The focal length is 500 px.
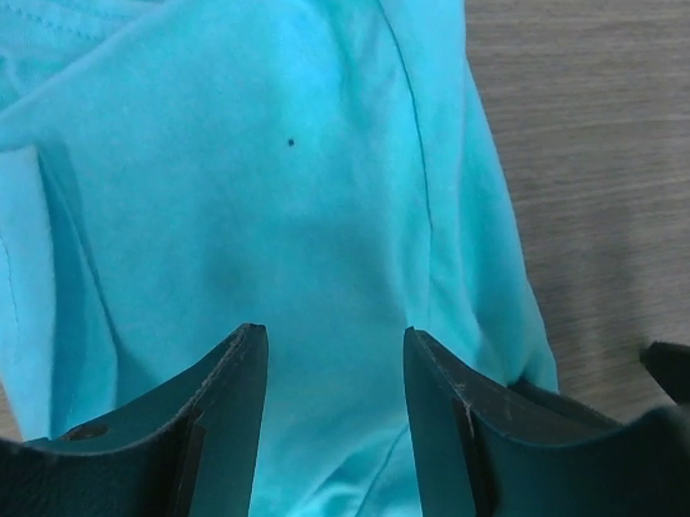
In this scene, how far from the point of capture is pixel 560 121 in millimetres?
194

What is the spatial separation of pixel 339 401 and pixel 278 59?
0.106m

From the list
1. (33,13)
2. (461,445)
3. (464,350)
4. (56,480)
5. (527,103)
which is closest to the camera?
(56,480)

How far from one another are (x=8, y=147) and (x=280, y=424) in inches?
4.30

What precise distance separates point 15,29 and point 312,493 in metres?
0.161

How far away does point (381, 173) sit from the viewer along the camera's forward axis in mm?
152

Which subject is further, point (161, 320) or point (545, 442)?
point (161, 320)

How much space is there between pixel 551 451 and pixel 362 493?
134 millimetres

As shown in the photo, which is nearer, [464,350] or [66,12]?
[66,12]

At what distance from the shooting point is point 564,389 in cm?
20.2

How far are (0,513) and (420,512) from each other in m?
0.155

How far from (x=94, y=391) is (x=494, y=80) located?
0.557 ft

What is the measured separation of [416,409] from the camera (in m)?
0.121

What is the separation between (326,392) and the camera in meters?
0.157

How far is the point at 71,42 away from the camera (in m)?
0.142

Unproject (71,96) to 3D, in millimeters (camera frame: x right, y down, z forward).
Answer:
(-73, -43, 134)

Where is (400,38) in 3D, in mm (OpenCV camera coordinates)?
(16, -63, 146)

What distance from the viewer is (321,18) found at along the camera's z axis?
6.08 inches

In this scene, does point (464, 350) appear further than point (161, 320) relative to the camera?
Yes

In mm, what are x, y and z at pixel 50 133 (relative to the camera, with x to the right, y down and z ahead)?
(-79, -33, 134)

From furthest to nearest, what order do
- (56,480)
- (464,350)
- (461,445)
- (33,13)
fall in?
(464,350) > (33,13) > (461,445) > (56,480)

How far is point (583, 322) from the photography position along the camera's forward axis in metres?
0.202

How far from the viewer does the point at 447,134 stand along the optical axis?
15.0 cm
